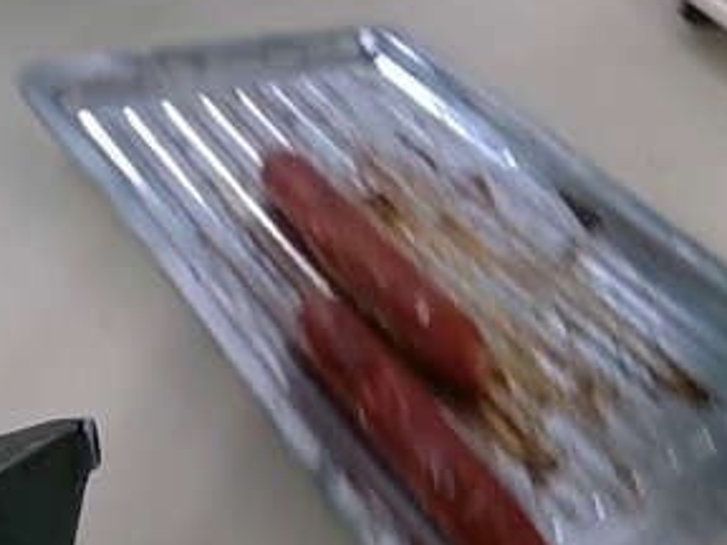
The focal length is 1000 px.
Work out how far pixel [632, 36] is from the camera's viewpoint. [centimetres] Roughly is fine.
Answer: 39
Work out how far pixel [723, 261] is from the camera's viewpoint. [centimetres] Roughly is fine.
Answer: 28
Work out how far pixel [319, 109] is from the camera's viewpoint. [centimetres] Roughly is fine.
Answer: 31
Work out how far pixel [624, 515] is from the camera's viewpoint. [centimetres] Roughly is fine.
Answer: 20
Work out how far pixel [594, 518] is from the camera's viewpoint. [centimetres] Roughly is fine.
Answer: 20
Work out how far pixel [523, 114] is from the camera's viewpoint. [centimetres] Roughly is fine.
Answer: 32
